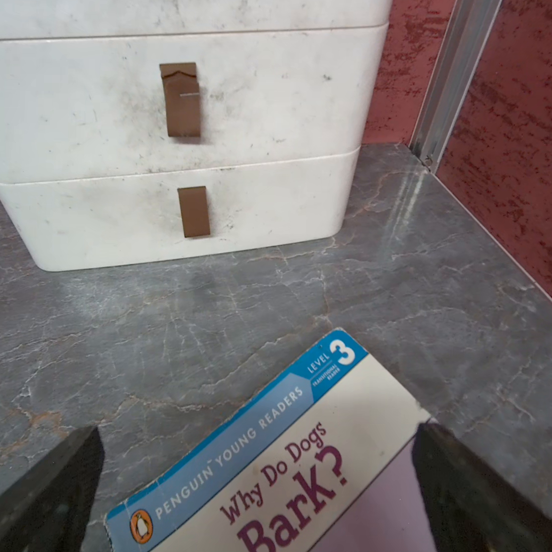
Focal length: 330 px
How should the jaws travel relative to themselves to get to the white three-drawer box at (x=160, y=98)?
Left by 2.2 inches, up by 3.0 inches, forward by 6.1 inches
How far from the tips of my gripper is the book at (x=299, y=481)?
3.3 inches
